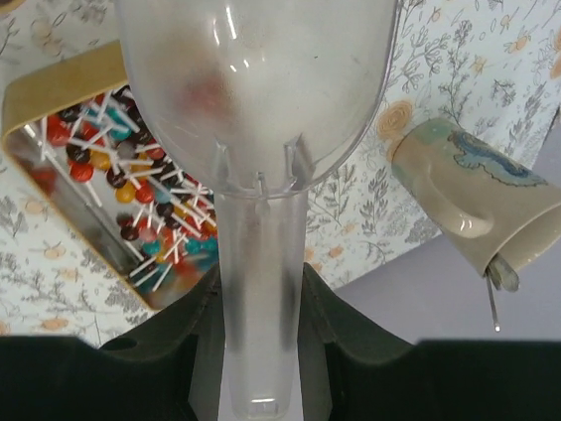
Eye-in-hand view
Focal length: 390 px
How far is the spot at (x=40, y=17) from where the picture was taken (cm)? 19.6 cm
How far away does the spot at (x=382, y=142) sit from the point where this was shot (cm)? 37.7 cm
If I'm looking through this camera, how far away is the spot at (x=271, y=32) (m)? 0.078 m
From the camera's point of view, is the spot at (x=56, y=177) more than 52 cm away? Nope
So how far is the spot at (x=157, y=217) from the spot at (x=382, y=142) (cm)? 21.9 cm
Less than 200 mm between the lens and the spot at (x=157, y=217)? Nope
